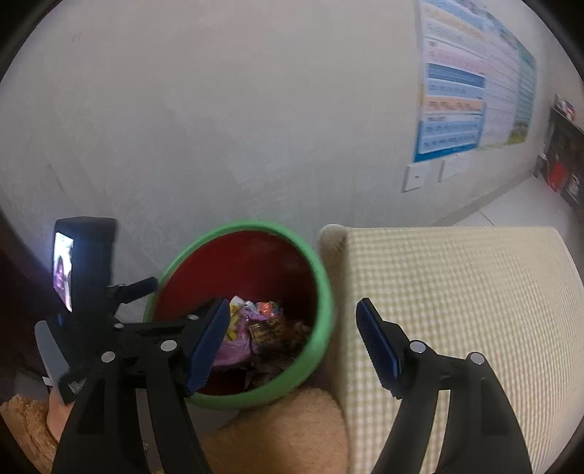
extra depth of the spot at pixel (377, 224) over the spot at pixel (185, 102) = 0.39 m
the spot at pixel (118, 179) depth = 0.32 m
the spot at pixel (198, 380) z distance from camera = 0.07 m
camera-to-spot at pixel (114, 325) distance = 0.10 m
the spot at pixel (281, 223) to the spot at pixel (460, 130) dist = 0.65 m
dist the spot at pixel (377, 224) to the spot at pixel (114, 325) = 0.69 m
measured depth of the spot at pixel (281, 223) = 0.54 m
